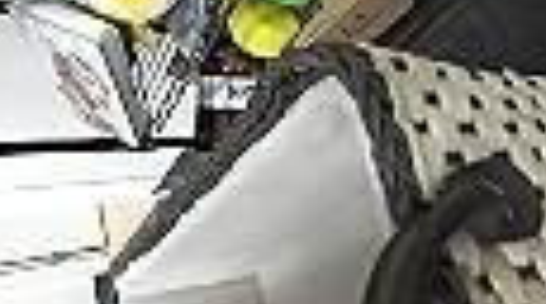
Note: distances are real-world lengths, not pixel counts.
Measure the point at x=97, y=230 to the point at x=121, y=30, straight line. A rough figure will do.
2994 mm
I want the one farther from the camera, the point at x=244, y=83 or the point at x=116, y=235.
the point at x=116, y=235
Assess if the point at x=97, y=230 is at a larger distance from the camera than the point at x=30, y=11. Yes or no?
yes
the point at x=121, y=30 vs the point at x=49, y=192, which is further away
the point at x=49, y=192
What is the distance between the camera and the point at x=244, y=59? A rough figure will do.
898 mm
